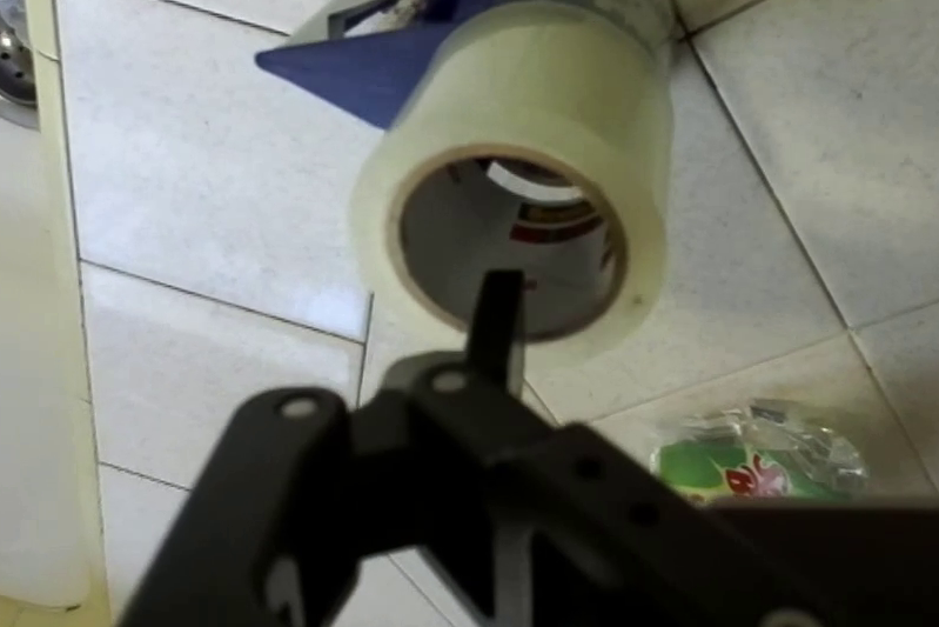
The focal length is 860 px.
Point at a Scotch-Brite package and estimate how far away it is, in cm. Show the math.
Location: (745, 452)
Opposite edges: (653, 452), (854, 448)
Span in pixels = √((854 - 653)² + (452 - 448)²) = 201 px
Actual span ≈ 6.6 cm
Depth = focal length · actual span / span in pixels = 860 · 6.6 / 201 = 28.2 cm
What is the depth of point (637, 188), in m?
0.147
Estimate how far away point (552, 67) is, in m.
0.156
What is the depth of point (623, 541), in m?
0.082
